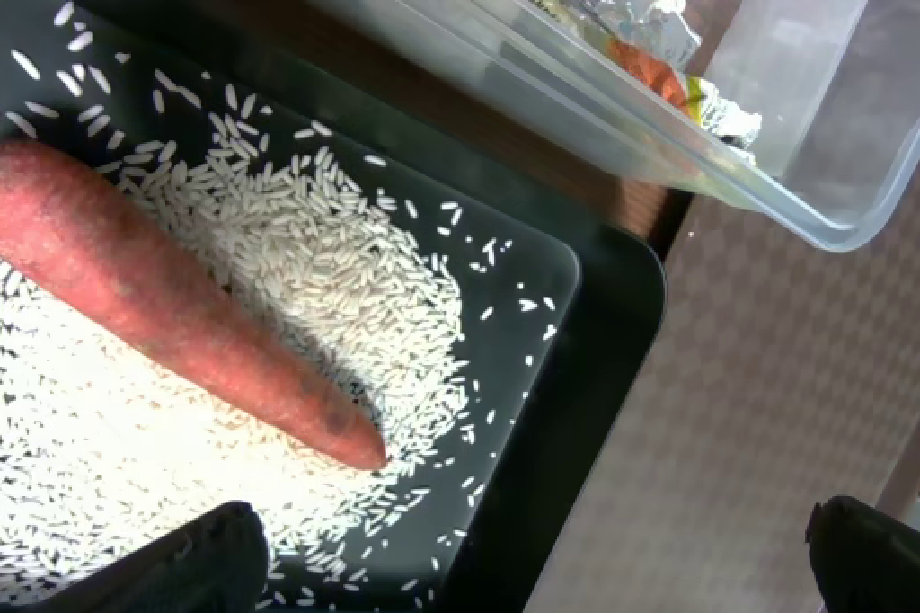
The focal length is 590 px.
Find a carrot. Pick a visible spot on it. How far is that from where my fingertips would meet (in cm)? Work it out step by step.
Where the fingertips would meet: pixel (526, 531), depth ≈ 9.5 cm
Carrot: pixel (38, 205), depth ≈ 12.5 cm
Forward = object depth - fingertip depth = 12.5 - 9.5 = 3.0 cm
Right of the fingertips ≈ -10.6 cm
Down from the fingertips ≈ -5.9 cm
Distance = sqrt(forward^2 + right^2 + down^2) = sqrt(3.0^2 + (-10.6)^2 + (-5.9)^2) = 12.5 cm
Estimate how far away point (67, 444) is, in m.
0.163
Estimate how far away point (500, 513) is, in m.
0.238
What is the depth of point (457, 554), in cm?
24.3
